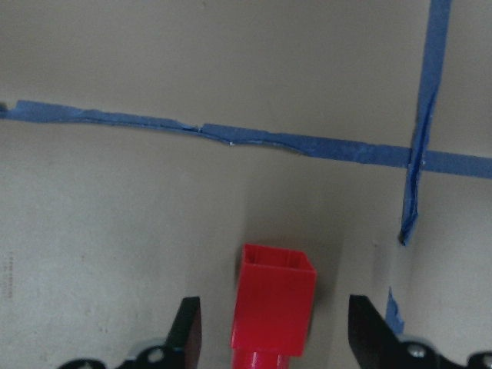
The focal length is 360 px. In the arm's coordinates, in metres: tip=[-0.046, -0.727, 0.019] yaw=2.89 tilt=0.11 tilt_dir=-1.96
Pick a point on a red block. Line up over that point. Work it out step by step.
Red block: at (274, 308)
Where the gripper would land: (273, 313)
Offset right in the picture ≈ 0.000 m
Offset up in the picture ≈ 0.007 m
Picture right, in the arm's axes = (cos(yaw), sin(yaw)) = (cos(2.89), sin(2.89)) = (-0.969, 0.249)
Picture up, in the arm's axes = (-sin(yaw), cos(yaw)) = (-0.249, -0.969)
Move = offset right * picture right + offset up * picture up = 0.000 * (-0.969, 0.249) + 0.007 * (-0.249, -0.969) = (-0.002, -0.007) m
Goal = tip + move = (-0.046, -0.727) + (-0.002, -0.007) = (-0.048, -0.734) m
Length of the move = sqrt((-0.002)^2 + (-0.007)^2) = 0.007 m
Lined up to begin with (within 0.02 m)? 0.007 < 0.02, so yes
